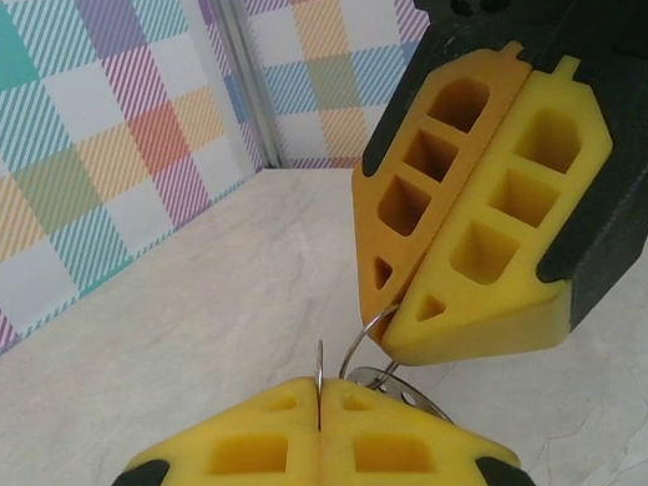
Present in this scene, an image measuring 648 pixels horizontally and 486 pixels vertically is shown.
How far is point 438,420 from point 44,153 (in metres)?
0.659

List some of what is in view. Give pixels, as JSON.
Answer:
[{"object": "thin silver wire ring", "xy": [320, 360]}, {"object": "grey keyring", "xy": [420, 398]}]

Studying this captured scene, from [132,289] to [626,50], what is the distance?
0.596m

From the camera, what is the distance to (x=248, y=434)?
0.072 meters

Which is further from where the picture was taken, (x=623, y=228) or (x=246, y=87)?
(x=246, y=87)

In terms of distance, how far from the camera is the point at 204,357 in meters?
0.447

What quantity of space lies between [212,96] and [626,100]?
813 millimetres

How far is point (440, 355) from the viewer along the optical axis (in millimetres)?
105

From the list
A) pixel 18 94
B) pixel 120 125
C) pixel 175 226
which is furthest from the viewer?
pixel 175 226

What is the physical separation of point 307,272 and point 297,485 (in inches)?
18.59

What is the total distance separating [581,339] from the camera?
14.11 inches

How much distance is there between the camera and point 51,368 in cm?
49.3

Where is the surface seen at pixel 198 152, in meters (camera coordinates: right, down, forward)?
(-0.209, -0.151, 0.806)

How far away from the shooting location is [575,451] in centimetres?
28.7

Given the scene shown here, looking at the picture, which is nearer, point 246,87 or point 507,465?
point 507,465

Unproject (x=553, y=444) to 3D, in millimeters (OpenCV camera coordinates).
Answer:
(136, 119, 294)

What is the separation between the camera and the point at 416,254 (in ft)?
0.325

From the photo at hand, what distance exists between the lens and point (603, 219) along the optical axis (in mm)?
81
